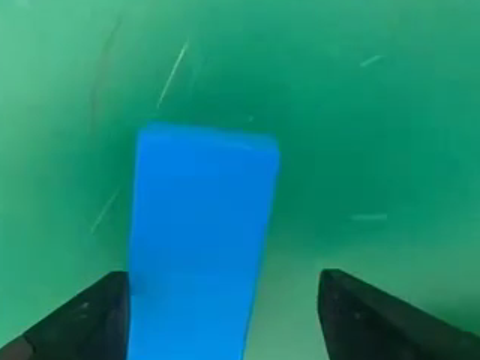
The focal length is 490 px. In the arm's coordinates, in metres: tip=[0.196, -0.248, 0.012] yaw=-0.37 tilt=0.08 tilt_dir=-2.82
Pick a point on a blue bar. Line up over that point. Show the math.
Blue bar: at (201, 273)
Spot straight below the gripper: (219, 294)
Offset right in the image ≈ -0.004 m
Offset up in the image ≈ 0.008 m
Image right, in the arm's axes = (cos(yaw), sin(yaw)) = (cos(-0.37), sin(-0.37)) = (0.932, -0.362)
Image up, in the arm's axes = (-sin(yaw), cos(yaw)) = (0.362, 0.932)
Move = offset right × image right + offset up × image up = -0.004 × (0.932, -0.362) + 0.008 × (0.362, 0.932) = (-0.001, 0.009) m
New position = tip + move = (0.196, -0.248) + (-0.001, 0.009) = (0.195, -0.239) m
Distance to move = √((-0.001)² + 0.009²) = 0.009 m
Lined up before moving (within 0.02 m)? 0.009 < 0.02, so yes
